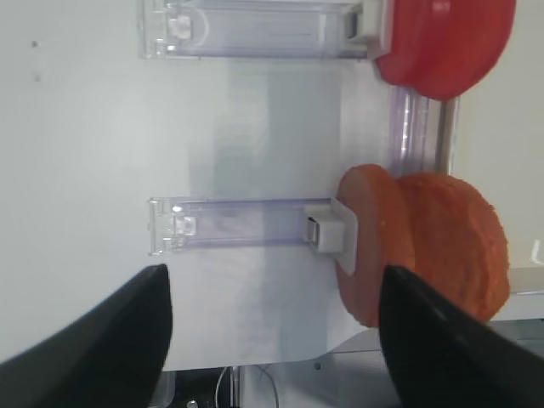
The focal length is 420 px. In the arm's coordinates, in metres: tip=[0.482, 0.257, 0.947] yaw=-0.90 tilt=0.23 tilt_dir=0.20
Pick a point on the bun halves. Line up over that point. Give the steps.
Bun halves: at (425, 246)
Spot straight below the gripper: (245, 185)
Gap right in the picture ≈ 0.103 m
Gap up in the picture ≈ -0.029 m
Picture right, in the arm's axes = (cos(yaw), sin(yaw)) = (cos(-0.90), sin(-0.90)) = (0.622, -0.783)
Picture up, in the arm's axes = (-sin(yaw), cos(yaw)) = (0.783, 0.622)
Move = gap right * picture right + gap up * picture up = 0.103 * (0.622, -0.783) + (-0.029) * (0.783, 0.622) = (0.041, -0.099) m
New position = tip + move = (0.482, 0.257) + (0.041, -0.099) = (0.523, 0.158) m
Length of the move = sqrt(0.041^2 + (-0.099)^2) = 0.107 m
Lined up before the move (within 0.02 m)? 0.107 >= 0.02, so no
